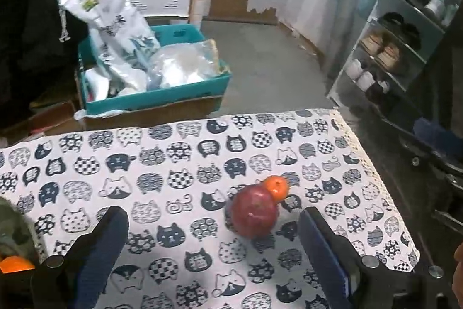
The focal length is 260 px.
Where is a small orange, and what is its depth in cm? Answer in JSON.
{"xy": [275, 187], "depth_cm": 37.9}
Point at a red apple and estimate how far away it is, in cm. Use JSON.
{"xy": [253, 211], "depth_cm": 32.9}
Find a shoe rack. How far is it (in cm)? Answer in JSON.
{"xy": [403, 26], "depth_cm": 83.2}
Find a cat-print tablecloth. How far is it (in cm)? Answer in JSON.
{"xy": [172, 275], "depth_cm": 29.8}
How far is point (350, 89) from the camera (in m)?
1.15
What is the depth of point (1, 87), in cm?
43.4
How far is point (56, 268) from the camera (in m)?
0.07
